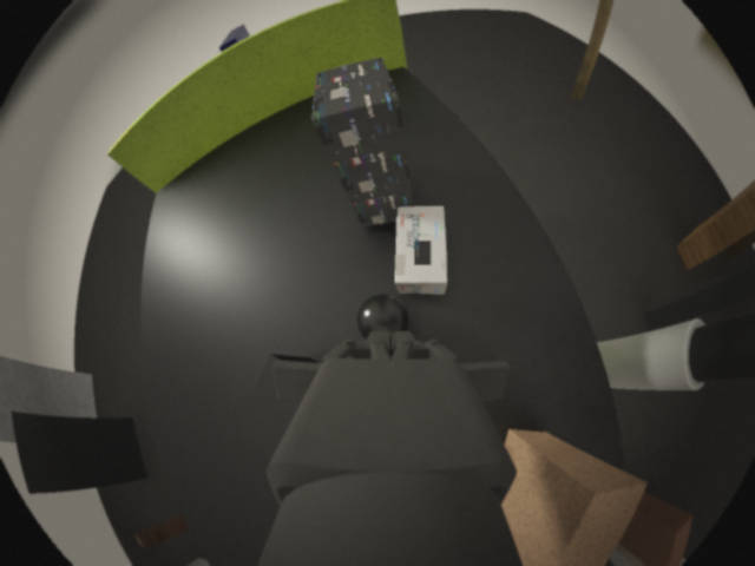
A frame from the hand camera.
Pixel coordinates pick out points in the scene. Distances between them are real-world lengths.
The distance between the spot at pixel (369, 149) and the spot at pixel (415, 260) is 0.094 metres.
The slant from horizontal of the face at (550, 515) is 90 deg.
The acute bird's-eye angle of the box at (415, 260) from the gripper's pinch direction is 87 deg.
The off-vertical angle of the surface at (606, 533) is 90 deg.
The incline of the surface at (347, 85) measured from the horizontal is 0 deg.
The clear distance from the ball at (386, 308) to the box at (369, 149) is 0.081 metres.
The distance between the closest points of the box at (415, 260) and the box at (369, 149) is 0.005 metres.
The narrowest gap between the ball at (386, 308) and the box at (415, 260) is 0.009 metres.
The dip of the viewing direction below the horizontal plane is 70 deg.
